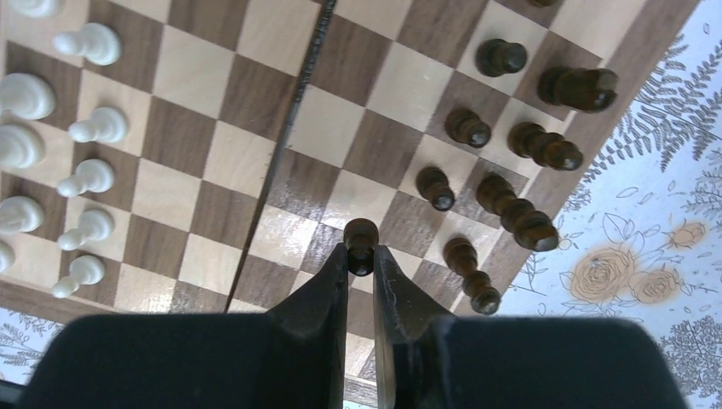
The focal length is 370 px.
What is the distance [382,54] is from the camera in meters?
0.159

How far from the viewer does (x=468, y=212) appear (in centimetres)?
19.0

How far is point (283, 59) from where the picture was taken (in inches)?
6.22

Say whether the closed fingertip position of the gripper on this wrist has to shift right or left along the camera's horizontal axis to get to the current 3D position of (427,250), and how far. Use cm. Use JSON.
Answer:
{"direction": "right", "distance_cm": 3.5}

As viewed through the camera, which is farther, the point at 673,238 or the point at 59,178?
the point at 673,238

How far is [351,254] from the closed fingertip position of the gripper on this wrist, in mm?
6

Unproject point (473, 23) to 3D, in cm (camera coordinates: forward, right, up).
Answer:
(15.6, 4.7, 7.9)

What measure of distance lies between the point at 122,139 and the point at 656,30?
0.801 feet

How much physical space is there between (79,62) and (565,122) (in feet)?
0.721

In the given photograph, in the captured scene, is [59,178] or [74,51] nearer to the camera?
[74,51]

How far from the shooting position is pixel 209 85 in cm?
16.1

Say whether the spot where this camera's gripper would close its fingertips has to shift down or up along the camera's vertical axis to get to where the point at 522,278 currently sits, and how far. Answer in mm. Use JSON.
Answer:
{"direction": "down", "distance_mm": 27}

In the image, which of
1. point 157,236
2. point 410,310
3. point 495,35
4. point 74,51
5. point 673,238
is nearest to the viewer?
point 410,310

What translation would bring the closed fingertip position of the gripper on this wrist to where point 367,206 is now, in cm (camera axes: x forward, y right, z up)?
(3.7, 0.2, 1.9)

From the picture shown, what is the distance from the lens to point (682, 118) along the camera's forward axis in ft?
0.659

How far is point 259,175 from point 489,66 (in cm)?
11.4

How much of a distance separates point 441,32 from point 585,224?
0.490ft

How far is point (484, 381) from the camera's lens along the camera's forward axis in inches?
1.19

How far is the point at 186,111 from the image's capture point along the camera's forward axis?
165 millimetres

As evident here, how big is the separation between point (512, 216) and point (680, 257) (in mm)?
169

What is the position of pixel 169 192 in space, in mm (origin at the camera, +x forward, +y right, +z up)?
(179, -95, 8)

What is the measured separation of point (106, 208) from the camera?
0.182 metres

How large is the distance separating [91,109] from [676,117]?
0.974 ft

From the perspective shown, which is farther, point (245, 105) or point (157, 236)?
point (157, 236)

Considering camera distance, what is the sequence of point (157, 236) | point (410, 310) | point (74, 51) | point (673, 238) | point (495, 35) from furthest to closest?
point (673, 238) > point (157, 236) > point (495, 35) > point (74, 51) > point (410, 310)

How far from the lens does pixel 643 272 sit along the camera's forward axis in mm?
239

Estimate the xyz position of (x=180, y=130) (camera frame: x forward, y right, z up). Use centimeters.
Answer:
(16.8, -8.4, 3.6)
